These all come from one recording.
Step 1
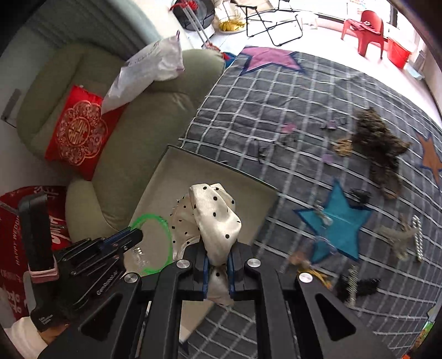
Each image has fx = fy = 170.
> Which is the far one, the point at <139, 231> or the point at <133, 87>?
The point at <133, 87>.
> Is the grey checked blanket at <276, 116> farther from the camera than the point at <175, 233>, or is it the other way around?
The grey checked blanket at <276, 116>.
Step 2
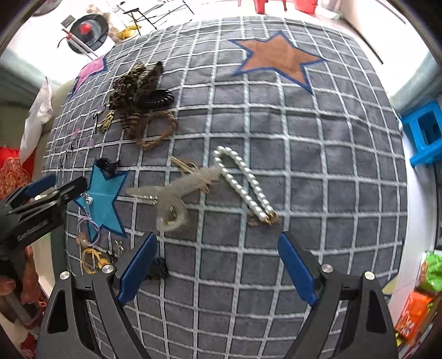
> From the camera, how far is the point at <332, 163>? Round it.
0.15 metres.
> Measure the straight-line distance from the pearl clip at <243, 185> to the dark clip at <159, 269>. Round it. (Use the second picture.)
0.13 metres.
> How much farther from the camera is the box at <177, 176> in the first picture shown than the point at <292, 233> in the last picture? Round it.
0.16 metres.
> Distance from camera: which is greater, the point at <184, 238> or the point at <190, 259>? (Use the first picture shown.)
The point at <184, 238>.
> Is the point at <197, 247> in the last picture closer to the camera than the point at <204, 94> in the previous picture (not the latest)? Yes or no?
Yes.
